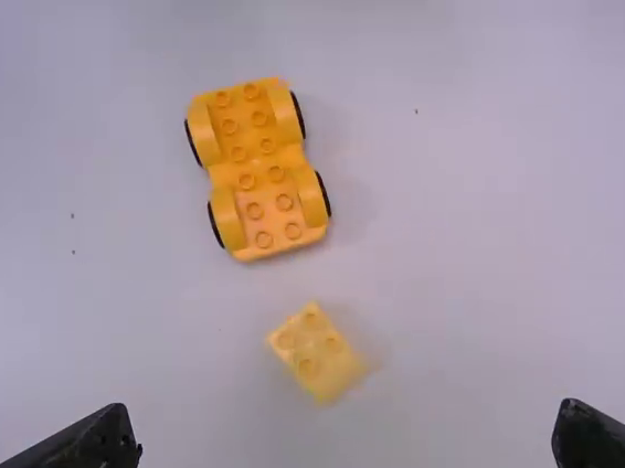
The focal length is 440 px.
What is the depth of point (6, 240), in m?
0.233
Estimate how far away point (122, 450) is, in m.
0.091
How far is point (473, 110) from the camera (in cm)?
26.2
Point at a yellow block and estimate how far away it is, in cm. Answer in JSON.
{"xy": [318, 352], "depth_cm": 21.7}
